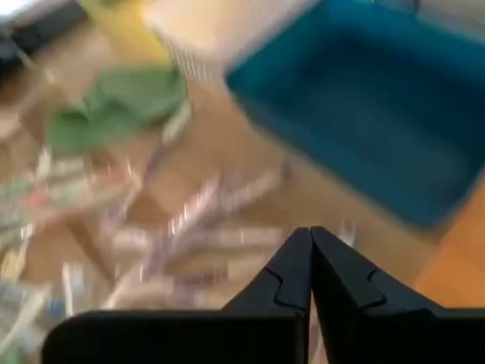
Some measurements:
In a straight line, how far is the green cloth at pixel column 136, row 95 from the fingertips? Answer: 395 mm
